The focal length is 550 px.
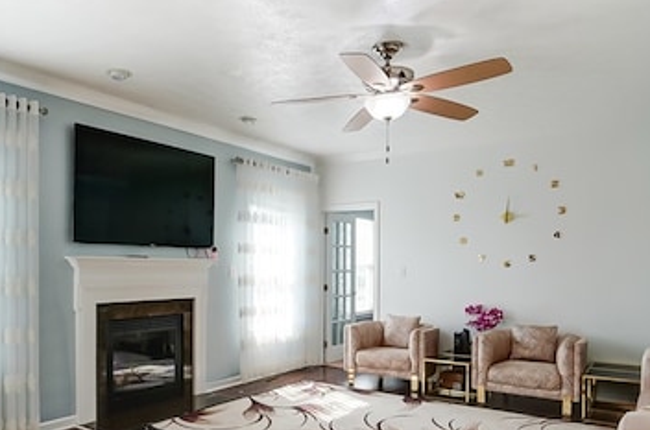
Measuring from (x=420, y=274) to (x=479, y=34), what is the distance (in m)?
3.56

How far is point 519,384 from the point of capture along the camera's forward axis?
16.6 ft

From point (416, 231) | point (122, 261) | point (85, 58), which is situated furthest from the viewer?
point (416, 231)

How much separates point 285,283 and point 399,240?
146cm

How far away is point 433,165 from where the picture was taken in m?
6.63

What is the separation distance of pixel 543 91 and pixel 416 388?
2.95 metres

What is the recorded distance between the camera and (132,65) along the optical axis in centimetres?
380

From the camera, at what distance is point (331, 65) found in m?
3.91

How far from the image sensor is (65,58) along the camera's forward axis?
3638 millimetres

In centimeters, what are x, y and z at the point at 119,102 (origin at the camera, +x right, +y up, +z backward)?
(-177, 96, -454)

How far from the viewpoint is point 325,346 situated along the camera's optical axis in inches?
279

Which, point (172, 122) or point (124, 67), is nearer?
point (124, 67)

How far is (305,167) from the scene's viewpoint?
707 centimetres

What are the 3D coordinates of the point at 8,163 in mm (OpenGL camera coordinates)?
(-2248, 372, -3619)

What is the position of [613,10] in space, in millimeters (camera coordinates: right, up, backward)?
(1485, 1063, -3267)

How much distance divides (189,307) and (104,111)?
77.0 inches

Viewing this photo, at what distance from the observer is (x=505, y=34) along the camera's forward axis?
352 cm

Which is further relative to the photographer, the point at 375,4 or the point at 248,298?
the point at 248,298

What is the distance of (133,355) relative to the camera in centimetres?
456

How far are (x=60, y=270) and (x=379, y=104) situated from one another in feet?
8.71

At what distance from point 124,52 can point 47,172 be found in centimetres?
114

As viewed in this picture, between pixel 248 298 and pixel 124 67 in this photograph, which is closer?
pixel 124 67

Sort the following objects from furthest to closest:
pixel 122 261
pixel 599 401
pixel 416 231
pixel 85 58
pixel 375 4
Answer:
pixel 416 231 > pixel 599 401 > pixel 122 261 > pixel 85 58 > pixel 375 4
